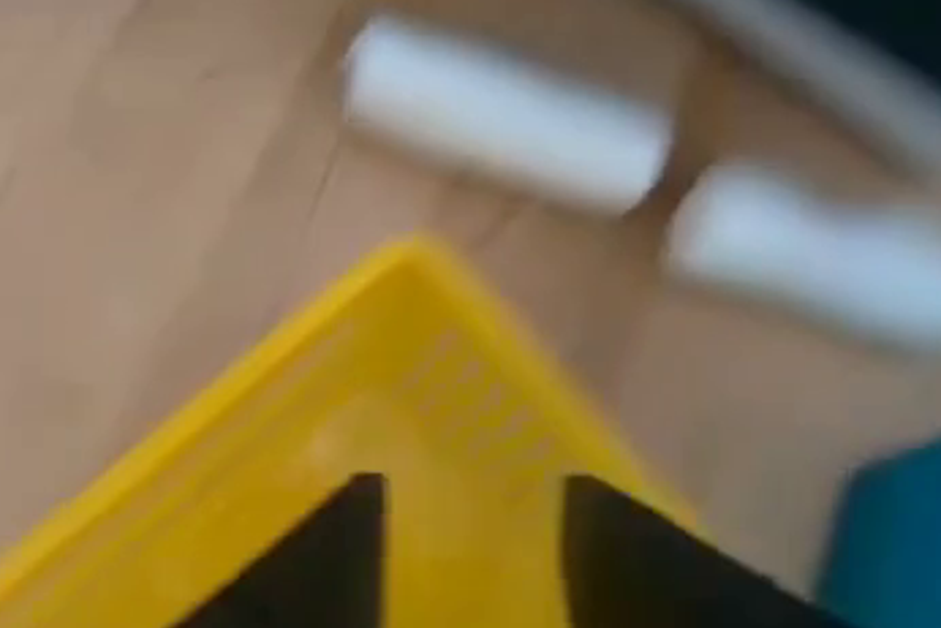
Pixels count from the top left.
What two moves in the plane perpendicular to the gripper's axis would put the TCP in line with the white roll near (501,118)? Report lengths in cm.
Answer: The sideways and vertical offset from the gripper's axis to the white roll near (501,118) is 1.3 centimeters to the right and 3.5 centimeters up.
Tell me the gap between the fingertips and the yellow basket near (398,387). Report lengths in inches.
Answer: Looks like 4.2 inches.
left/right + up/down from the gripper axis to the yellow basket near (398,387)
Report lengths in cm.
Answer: Move 1.2 centimeters to the left and 2.7 centimeters down.
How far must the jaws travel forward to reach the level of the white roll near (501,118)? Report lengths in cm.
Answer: Roughly 12.4 centimeters ahead of the tips.
